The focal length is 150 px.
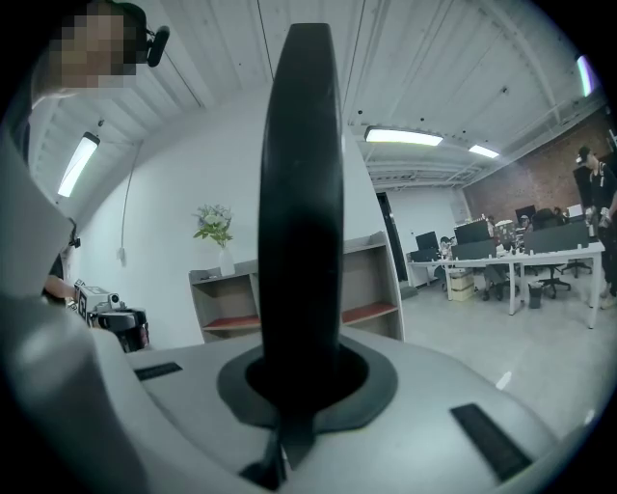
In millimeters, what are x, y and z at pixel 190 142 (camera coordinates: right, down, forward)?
(-911, -802, 778)

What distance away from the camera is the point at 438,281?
2.91 meters

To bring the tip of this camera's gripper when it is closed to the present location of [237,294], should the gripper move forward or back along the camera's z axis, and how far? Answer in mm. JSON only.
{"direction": "forward", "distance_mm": 542}

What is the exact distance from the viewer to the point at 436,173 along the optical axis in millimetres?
2807

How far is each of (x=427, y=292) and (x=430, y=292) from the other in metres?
0.07

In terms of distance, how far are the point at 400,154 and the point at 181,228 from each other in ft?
10.67

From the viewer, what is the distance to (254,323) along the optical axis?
0.53 metres

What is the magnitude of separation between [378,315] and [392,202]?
11.922 feet

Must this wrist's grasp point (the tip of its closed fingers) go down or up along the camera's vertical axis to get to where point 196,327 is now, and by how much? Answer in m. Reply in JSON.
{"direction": "down", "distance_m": 0.392}

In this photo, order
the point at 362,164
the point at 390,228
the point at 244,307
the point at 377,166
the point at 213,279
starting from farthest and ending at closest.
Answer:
the point at 390,228 → the point at 377,166 → the point at 362,164 → the point at 244,307 → the point at 213,279

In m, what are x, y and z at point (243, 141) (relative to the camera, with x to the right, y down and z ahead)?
(-0.425, -0.679, 0.764)

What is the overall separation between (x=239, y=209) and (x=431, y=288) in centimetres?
391.3

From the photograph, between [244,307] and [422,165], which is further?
[422,165]

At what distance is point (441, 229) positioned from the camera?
3.15 metres

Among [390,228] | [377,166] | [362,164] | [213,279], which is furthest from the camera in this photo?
[390,228]

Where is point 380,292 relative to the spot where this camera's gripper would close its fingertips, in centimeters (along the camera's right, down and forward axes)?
(34.8, 16.7, 54.4)

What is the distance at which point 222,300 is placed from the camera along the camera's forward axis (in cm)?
64.4

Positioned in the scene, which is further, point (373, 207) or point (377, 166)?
point (377, 166)

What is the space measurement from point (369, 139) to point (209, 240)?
177.4 centimetres

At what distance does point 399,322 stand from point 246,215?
86.8 cm

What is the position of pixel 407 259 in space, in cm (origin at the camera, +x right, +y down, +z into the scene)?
(231.3, 27.6, 308.8)

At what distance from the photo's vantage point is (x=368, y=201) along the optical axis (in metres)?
0.71

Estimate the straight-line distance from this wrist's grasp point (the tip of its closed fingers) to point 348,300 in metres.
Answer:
0.60

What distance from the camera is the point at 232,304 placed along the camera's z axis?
0.64 m

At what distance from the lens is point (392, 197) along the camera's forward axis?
3.35 m

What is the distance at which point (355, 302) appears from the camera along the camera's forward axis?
0.65 m
